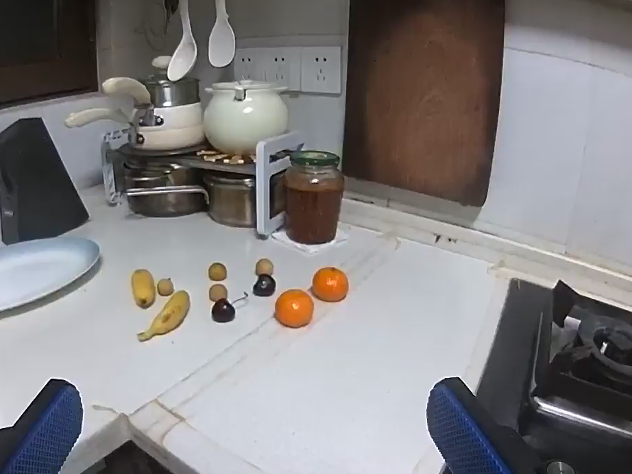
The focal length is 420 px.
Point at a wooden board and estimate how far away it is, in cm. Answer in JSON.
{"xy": [424, 44], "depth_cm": 58.1}
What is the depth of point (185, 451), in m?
0.33
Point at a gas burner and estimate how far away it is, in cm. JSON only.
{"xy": [607, 372], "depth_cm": 31.5}
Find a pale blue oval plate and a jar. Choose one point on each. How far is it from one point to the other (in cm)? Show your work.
Pale blue oval plate: at (1, 279), depth ≈ 59.7 cm
Jar: at (314, 180), depth ≈ 66.8 cm
Gap in the image plane ≈ 52.9 cm
Depth gap = 66.8 - 59.7 = 7.1 cm
Total distance = √(gap in the image plane² + depth gap²) = √(52.9² + 7.1²) = 53.4 cm
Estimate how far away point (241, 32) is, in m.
0.81
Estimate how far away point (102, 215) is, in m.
0.87
